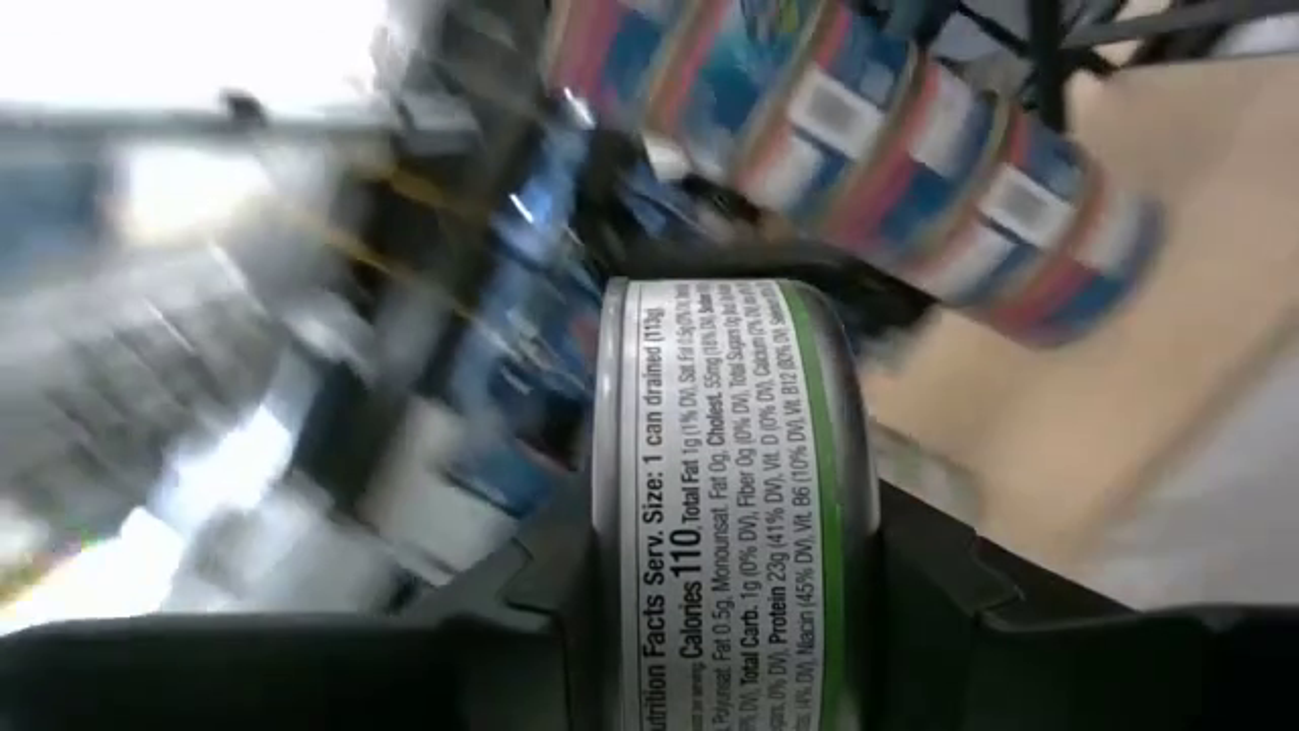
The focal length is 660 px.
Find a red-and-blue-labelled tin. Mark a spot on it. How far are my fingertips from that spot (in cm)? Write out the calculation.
Where the fingertips would meet: at (716, 487), depth ≈ 11.0 cm
Red-and-blue-labelled tin: at (818, 141), depth ≈ 24.4 cm
Ahead = object depth - fingertip depth = 24.4 - 11.0 = 13.4 cm
Right of the fingertips ≈ 5.1 cm
Down from the fingertips ≈ -10.5 cm
Total distance = sqrt(ahead^2 + right^2 + down^2) = sqrt(13.4^2 + 5.1^2 + (-10.5)^2) = 17.8 cm
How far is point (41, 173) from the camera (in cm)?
214.7
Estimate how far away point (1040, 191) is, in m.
0.252
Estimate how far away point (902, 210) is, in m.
0.255
